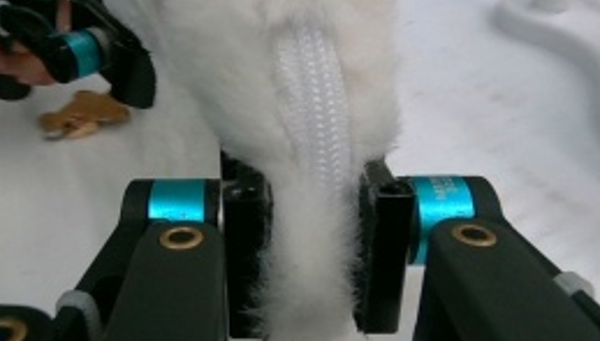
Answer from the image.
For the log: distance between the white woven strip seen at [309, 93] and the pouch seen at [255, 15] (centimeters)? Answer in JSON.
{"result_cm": 1.8}
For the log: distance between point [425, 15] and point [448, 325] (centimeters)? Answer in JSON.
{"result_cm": 31.4}
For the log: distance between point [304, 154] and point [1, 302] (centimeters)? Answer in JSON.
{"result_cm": 16.1}
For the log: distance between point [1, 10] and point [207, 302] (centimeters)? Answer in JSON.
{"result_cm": 15.2}
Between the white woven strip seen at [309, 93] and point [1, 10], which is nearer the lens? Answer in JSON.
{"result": "white woven strip seen at [309, 93]"}
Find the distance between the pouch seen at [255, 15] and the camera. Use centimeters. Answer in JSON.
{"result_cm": 9.4}
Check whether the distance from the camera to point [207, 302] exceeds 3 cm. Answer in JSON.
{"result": true}
